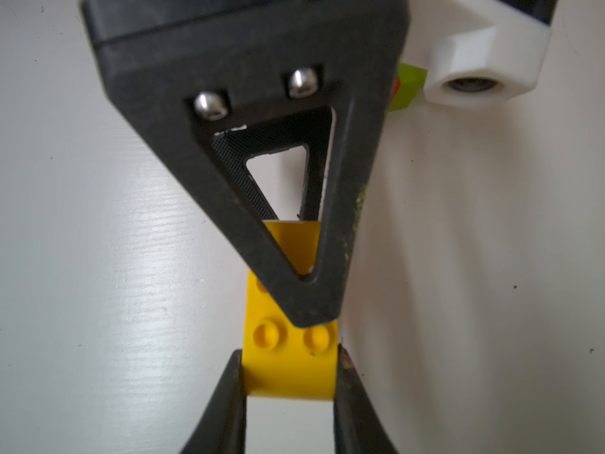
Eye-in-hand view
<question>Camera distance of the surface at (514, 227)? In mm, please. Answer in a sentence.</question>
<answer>From the viewpoint of this photo, the surface at (514, 227) is 200 mm away.</answer>
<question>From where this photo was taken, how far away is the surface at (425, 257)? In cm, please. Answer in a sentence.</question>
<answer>The depth of the surface at (425, 257) is 19.0 cm.</answer>
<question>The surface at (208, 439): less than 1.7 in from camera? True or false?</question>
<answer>false</answer>
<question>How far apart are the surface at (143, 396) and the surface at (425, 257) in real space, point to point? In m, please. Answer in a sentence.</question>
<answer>A straight line from the surface at (143, 396) to the surface at (425, 257) would be 0.211 m long.</answer>
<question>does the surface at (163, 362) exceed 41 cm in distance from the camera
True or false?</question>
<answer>false</answer>
